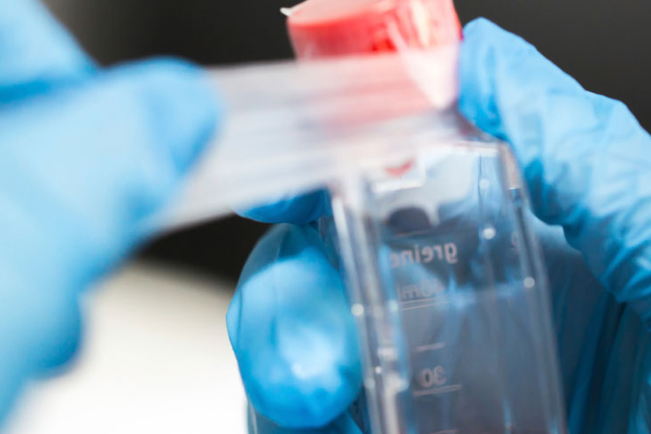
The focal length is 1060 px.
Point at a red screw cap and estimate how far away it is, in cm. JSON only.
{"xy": [375, 15], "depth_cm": 15.4}
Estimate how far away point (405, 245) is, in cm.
16.4
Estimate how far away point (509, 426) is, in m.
0.164
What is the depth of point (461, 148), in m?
0.170
